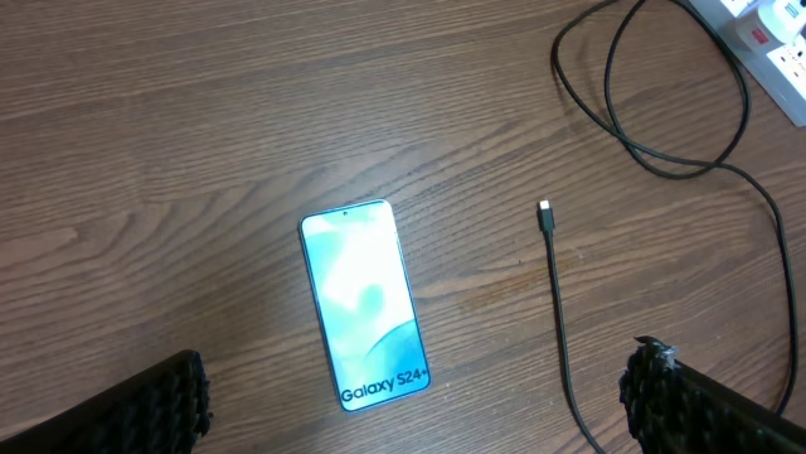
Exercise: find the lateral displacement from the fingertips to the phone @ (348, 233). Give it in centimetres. 4.4 centimetres left to line up with the phone @ (348, 233).
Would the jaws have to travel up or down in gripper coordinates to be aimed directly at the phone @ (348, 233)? To aim directly at the phone @ (348, 233), the end effector must shift, in its own frame, down.
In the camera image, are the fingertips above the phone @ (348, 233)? No.
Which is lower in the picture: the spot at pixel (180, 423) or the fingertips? The spot at pixel (180, 423) is lower in the picture.
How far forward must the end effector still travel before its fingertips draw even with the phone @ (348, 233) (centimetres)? Estimated 22.4 centimetres.
